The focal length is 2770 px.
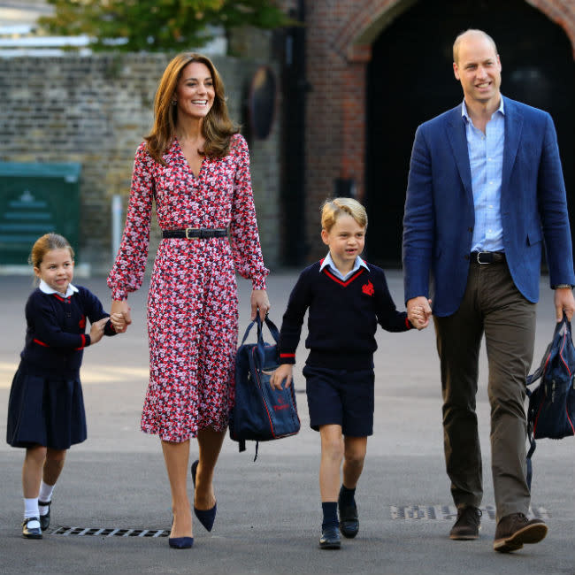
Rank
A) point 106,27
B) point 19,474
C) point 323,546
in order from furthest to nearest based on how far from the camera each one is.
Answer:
point 106,27 → point 19,474 → point 323,546

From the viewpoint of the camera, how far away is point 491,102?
10.9 meters

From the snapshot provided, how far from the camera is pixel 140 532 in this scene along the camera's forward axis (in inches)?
442

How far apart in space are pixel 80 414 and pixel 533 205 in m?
2.08

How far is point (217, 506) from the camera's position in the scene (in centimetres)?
1228

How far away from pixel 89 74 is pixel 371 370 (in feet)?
90.6

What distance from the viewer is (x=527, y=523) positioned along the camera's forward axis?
10.1 m

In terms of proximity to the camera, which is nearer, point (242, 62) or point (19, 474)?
point (19, 474)

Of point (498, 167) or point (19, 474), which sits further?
point (19, 474)

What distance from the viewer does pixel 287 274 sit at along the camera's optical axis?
39.4m

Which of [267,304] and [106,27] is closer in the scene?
[267,304]

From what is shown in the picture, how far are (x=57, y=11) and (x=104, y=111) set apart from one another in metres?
1.71

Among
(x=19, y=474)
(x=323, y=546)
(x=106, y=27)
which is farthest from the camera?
(x=106, y=27)

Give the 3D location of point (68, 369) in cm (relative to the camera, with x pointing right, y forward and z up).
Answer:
(-90, 1141, -34)

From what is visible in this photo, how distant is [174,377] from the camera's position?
1087 cm

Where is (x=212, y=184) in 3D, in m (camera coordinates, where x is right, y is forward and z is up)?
(-0.30, 11.10, 0.41)

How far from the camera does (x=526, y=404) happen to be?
58.6 ft

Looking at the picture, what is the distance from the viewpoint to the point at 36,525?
11.0 meters

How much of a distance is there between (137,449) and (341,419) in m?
4.11

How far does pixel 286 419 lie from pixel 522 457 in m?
1.03

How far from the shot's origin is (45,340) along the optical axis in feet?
36.7

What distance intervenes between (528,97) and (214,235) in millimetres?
30132

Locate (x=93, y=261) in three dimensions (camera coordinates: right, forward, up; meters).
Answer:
(-2.72, 38.78, 0.36)
